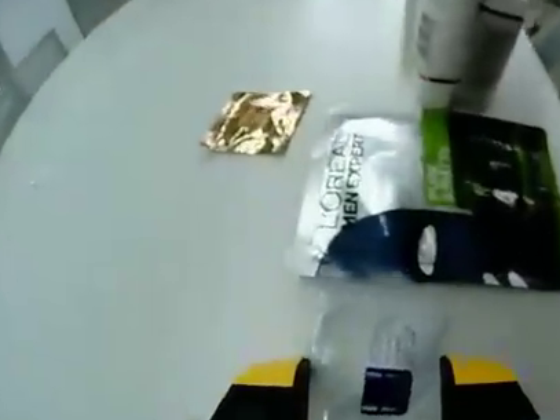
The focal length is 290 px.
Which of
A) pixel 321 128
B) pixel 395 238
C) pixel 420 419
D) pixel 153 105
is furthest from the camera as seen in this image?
pixel 153 105

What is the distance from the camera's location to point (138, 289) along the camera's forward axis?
164 mm

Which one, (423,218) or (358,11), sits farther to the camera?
(358,11)

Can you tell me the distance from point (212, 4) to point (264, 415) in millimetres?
521

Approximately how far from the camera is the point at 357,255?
0.135 meters

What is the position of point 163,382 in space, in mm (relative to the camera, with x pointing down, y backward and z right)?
(90, -133, -72)

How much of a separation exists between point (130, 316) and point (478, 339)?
194 mm

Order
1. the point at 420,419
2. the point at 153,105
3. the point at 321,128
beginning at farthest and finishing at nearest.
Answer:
1. the point at 153,105
2. the point at 321,128
3. the point at 420,419

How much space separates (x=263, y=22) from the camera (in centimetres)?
29.3

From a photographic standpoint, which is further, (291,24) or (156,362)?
(291,24)

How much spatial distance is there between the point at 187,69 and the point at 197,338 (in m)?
0.257

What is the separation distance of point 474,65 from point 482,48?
0.041 feet

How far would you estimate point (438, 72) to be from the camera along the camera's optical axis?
136 mm

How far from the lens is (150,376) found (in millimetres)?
136

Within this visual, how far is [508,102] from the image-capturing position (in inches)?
6.30

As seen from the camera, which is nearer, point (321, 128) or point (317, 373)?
point (317, 373)

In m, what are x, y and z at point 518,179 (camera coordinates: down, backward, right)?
(-0.021, -0.128, 0.136)

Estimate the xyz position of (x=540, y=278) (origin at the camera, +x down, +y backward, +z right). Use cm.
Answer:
(3.4, -10.1, 12.9)

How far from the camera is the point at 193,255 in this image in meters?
0.163

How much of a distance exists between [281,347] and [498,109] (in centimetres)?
21.1

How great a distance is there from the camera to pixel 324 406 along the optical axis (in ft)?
0.354

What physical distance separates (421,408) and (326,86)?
213 millimetres

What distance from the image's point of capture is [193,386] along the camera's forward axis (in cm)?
12.8
